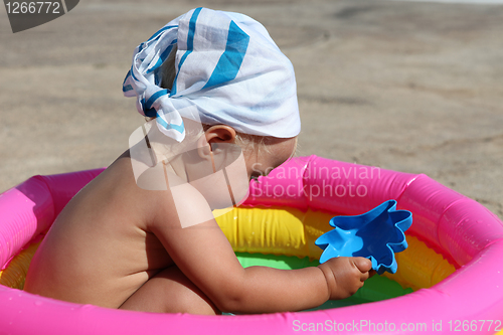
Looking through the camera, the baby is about 91.4 cm away.
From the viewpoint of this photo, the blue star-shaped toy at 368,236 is 112.4 cm away.
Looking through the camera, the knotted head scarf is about 88.7 cm away.
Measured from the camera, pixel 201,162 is 92.5 cm away.
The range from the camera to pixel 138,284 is 95.1 cm.
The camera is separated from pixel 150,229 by 90.5 cm.
